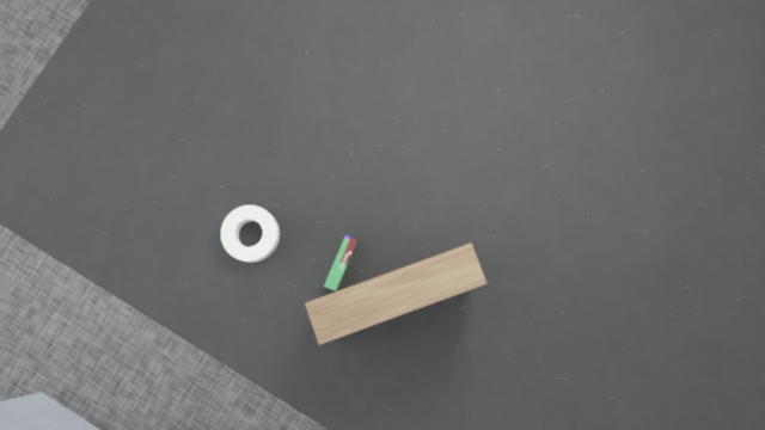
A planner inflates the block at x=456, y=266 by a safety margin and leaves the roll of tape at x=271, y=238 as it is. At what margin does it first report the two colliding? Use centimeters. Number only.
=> 8.0
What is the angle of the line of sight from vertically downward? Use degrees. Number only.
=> 8
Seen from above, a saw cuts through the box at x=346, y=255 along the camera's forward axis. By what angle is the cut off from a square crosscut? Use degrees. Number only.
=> 67
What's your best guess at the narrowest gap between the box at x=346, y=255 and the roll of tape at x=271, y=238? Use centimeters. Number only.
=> 7.0
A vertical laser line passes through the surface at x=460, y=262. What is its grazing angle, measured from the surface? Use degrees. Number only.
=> 90
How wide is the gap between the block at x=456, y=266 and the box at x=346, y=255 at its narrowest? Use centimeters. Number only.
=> 0.7
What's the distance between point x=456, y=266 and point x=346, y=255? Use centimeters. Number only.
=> 16.0
